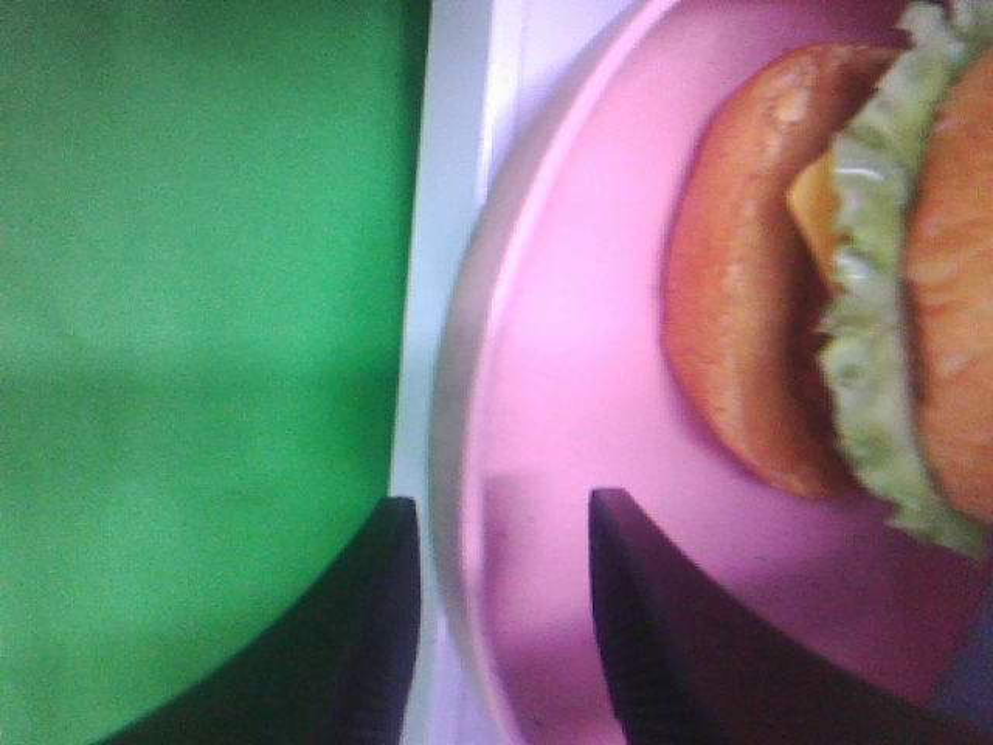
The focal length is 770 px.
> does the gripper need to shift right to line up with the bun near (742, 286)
Yes.
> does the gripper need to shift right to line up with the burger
Yes.
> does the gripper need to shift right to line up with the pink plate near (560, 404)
Yes.
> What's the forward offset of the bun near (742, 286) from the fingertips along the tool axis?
3 inches.
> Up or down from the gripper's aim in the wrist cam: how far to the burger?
1 inch up.
